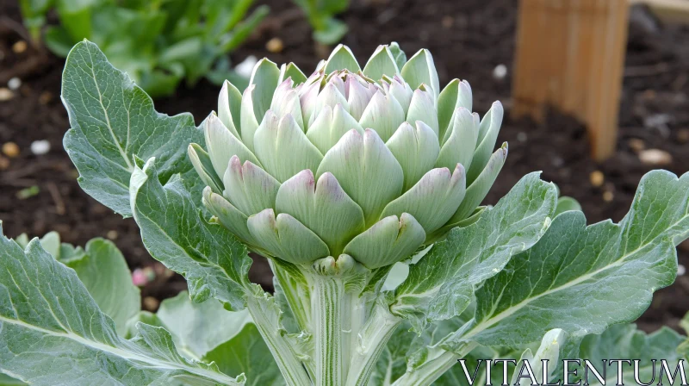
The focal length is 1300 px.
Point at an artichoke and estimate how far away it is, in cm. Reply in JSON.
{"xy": [346, 157], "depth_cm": 43.1}
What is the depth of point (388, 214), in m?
0.445
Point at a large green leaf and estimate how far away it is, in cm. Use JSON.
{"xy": [119, 128], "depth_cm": 51.3}
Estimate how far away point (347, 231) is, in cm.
44.6
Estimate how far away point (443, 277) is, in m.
0.467
